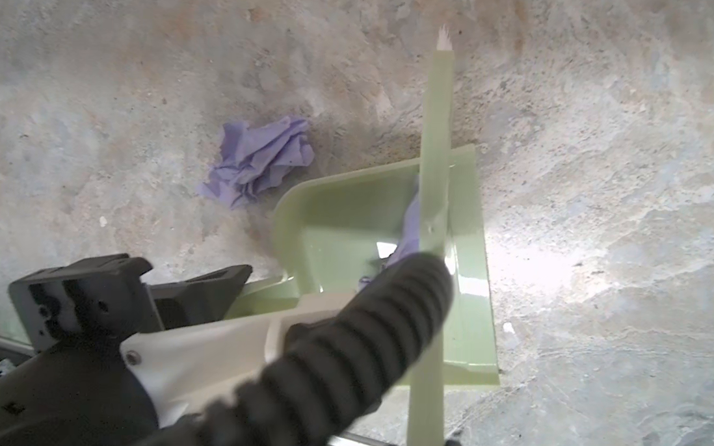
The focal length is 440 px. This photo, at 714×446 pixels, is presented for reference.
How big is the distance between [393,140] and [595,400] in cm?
17.4

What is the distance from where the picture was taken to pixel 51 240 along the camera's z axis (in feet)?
1.291

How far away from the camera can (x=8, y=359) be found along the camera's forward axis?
46.9cm

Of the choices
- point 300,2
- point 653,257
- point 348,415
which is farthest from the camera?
point 300,2

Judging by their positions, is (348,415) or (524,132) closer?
(348,415)

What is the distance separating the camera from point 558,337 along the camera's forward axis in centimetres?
22.6

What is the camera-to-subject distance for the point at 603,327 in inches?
8.41

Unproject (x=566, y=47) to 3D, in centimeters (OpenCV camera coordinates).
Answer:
(9.4, -7.3, 18.4)

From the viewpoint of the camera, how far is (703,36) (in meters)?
0.160

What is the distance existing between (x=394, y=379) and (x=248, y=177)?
217 mm

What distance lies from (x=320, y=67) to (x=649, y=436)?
26.0 cm

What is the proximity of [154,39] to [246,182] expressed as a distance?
0.330 ft

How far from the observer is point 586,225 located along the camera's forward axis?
0.665 ft

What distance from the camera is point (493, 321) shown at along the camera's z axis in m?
0.240

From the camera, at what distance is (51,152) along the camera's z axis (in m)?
0.358

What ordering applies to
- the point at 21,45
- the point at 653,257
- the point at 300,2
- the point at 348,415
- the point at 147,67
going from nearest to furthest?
the point at 348,415, the point at 653,257, the point at 300,2, the point at 147,67, the point at 21,45

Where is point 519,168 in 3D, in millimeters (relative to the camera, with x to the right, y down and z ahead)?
(82, -25, 209)

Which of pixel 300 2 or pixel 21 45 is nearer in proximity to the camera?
pixel 300 2

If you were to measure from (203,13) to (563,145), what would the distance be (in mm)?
210

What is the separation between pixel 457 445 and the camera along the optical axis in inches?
3.54

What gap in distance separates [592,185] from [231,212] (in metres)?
0.220

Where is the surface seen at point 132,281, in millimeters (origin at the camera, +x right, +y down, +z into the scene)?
(-88, 22, 189)

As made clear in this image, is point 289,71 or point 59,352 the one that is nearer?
point 59,352
